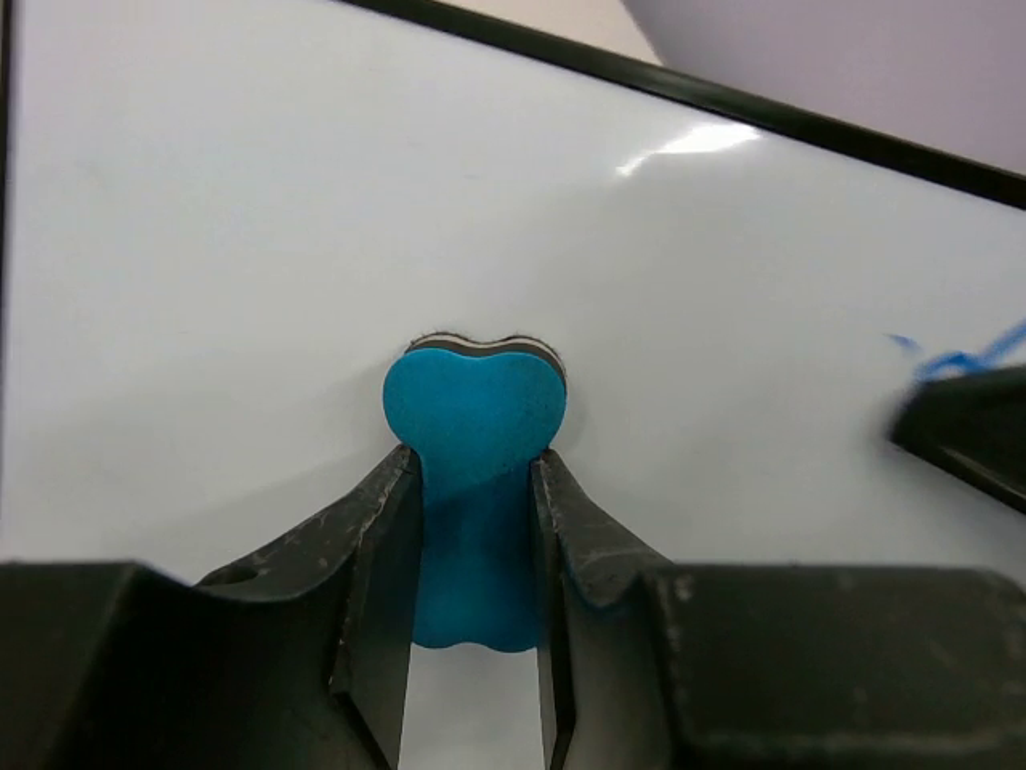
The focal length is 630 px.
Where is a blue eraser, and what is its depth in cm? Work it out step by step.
Location: (478, 408)
Opposite edges: (468, 640), (475, 343)
Apparent span = sqrt((475 - 468)^2 + (640 - 343)^2) = 297 px
True span: about 6.6 cm
Distance from the camera = focal length * true span / apparent span = 630 * 6.6 / 297 = 14.0 cm
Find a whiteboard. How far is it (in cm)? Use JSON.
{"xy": [268, 191], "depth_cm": 14.6}
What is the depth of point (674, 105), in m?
0.13
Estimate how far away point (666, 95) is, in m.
0.13
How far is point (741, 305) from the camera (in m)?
0.14
